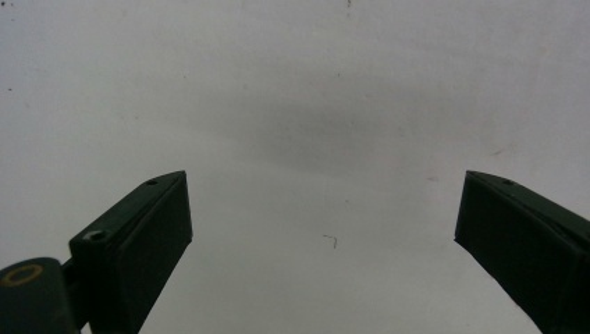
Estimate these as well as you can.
Range to the spot at (x=486, y=183), in centimetres? Approximately 8.4 centimetres.
depth check: the spot at (x=469, y=77) beyond the spot at (x=73, y=81)? (yes/no) No.
I'd like the distance from the camera to the spot at (x=77, y=160). [centimetres] Approximately 15.6 centimetres.
What's the depth to the spot at (x=128, y=106), in centimetres? Approximately 14.5 centimetres.
